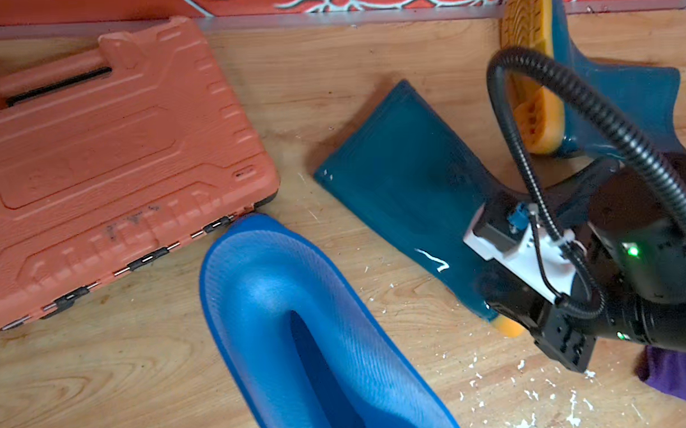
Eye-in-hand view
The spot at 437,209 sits 16.3 in from the camera.
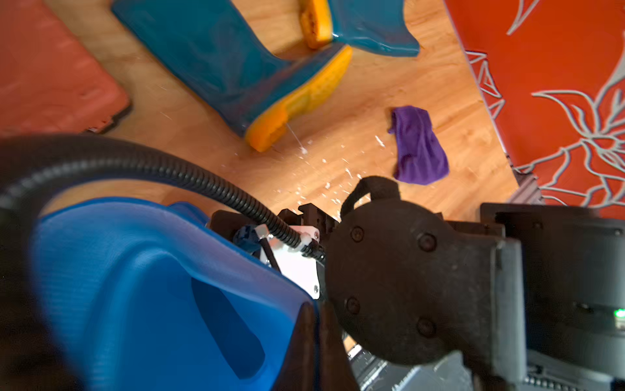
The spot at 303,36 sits 17.0 in from the camera.
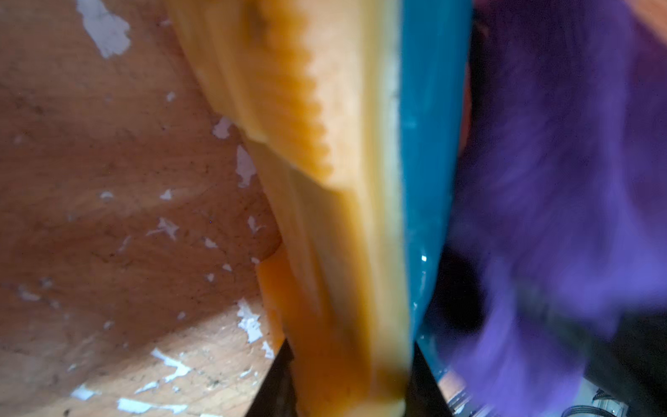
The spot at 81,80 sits 3.0 in from the camera.
